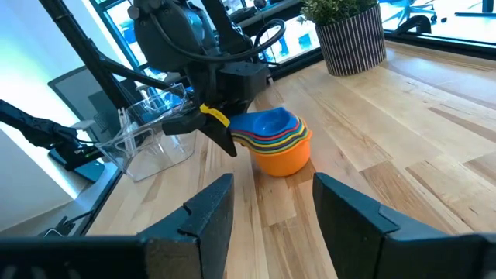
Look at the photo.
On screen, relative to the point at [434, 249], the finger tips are higher.
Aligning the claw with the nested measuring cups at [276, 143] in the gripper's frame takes 1.9 centimeters right and 6.2 centimeters down.
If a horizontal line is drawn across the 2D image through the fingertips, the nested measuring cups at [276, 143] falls above it.
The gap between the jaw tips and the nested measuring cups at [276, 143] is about 21.9 centimeters.
